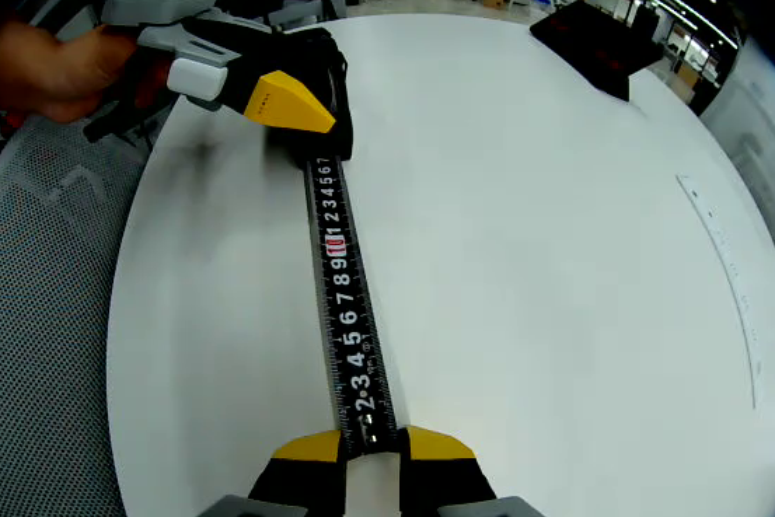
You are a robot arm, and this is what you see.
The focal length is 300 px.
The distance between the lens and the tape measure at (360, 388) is 0.113 m.
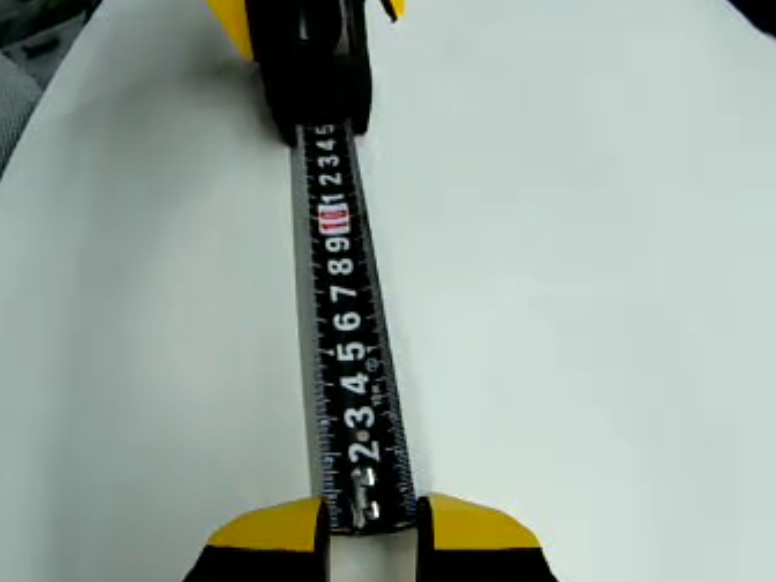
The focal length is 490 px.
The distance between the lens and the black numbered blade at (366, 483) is 0.117 m.
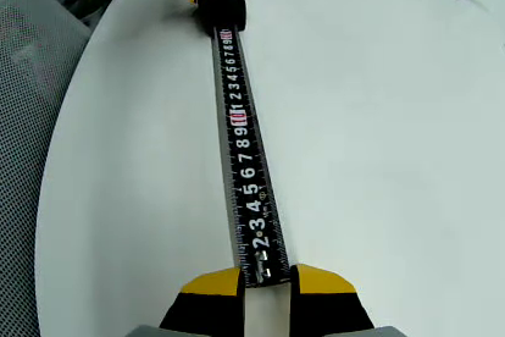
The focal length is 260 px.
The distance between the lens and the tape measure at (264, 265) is 0.115 m.
